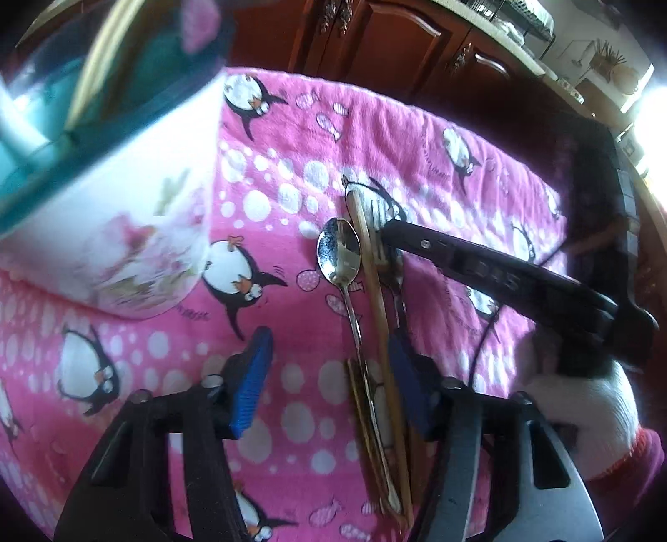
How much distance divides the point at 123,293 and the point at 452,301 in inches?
7.77

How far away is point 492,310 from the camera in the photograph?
183 millimetres

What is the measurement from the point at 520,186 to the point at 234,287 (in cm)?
30.6

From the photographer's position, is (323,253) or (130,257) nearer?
(130,257)

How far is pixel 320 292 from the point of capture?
149mm

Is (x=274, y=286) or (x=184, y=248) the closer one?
(x=184, y=248)

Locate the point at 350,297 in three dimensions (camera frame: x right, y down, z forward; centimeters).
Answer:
(1.2, 1.4, 15.3)

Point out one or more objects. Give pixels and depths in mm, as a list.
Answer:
- fork (380, 216): 185 mm
- wooden stick (372, 292): 156 mm
- metal spoon (338, 250): 163 mm
- white flowered container (124, 234): 52 mm
- pink penguin cloth (292, 137): 170 mm

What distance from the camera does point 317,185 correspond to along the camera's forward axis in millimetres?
179

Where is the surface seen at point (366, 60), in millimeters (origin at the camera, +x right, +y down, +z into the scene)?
(113, -644, 578)

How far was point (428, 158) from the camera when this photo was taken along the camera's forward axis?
0.638 ft

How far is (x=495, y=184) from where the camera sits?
0.216 metres

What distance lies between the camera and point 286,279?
146mm

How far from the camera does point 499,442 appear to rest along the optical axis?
0.053m

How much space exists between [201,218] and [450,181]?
20.5 centimetres

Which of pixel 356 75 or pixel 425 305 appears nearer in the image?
pixel 425 305

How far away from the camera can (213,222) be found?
5.90 inches

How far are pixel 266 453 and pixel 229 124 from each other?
0.211m
